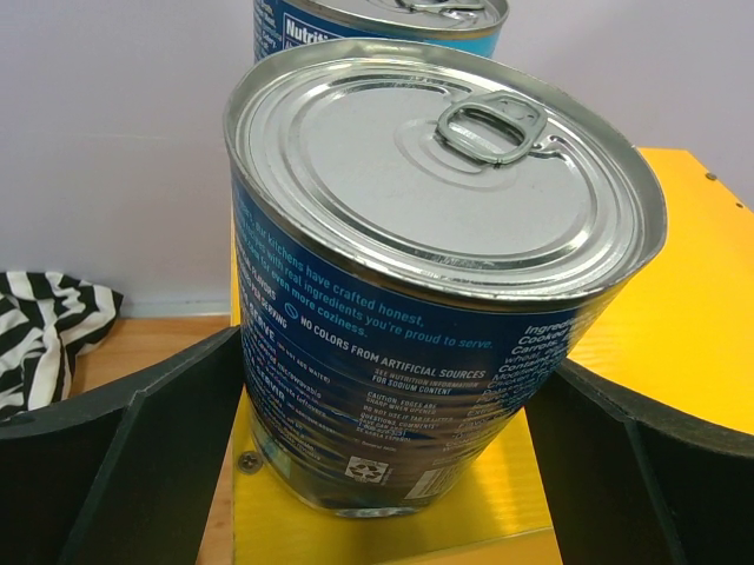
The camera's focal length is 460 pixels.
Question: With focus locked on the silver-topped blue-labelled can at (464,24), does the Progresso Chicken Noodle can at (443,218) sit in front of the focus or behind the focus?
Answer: in front of the focus

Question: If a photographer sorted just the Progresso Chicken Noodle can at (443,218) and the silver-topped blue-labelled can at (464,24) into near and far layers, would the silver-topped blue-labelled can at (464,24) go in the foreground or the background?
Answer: the background

